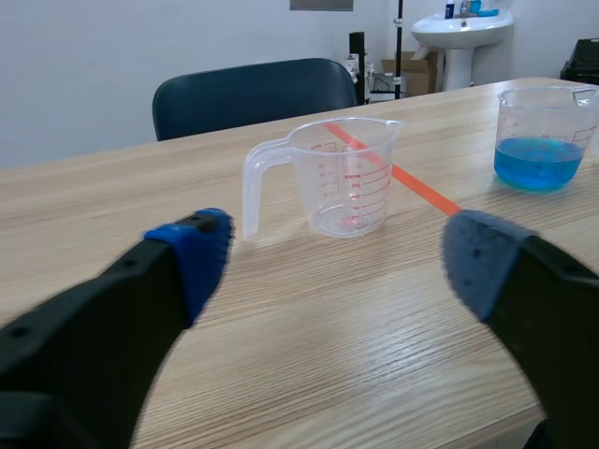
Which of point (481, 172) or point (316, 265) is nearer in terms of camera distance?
point (316, 265)

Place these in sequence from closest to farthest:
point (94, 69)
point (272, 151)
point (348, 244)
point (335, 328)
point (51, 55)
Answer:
point (335, 328) < point (272, 151) < point (348, 244) < point (51, 55) < point (94, 69)

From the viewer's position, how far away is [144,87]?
157.6 centimetres

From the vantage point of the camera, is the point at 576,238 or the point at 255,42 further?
the point at 255,42

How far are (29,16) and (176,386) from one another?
1.615 meters

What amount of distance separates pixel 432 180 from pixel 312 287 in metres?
0.222

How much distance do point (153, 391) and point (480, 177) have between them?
388mm

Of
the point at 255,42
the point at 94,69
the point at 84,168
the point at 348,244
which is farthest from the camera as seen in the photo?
the point at 255,42

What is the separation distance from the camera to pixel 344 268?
302mm

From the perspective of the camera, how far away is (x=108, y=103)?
1.528 metres

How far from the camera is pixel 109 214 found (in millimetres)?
424

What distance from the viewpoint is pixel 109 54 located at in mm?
1452

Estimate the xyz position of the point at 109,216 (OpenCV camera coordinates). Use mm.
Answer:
(-221, -17, 419)

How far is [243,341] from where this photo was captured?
0.247 meters

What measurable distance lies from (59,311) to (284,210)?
33.0cm

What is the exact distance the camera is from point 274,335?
24.9 centimetres

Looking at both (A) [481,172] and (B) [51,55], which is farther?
(B) [51,55]

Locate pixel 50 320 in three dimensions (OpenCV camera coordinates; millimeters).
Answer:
(-44, 16, 64)

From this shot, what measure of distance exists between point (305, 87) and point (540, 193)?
56.9 cm

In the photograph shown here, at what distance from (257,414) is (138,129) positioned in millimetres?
1697

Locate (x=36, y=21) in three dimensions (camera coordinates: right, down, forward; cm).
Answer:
(-94.3, -74.7, 129.4)

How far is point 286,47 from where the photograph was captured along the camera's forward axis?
1.832 metres

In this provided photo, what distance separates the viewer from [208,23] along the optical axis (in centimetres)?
158.7
